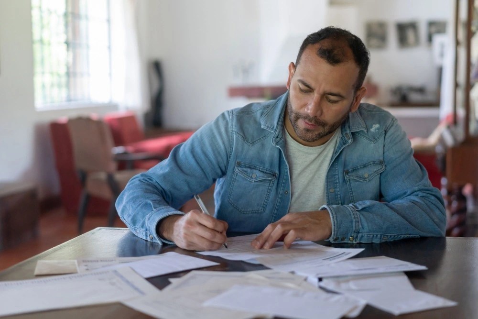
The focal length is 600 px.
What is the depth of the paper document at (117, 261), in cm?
124.0
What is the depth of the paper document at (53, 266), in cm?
120.1
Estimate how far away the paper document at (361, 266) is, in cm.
118.0
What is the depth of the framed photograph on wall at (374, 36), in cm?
809.4
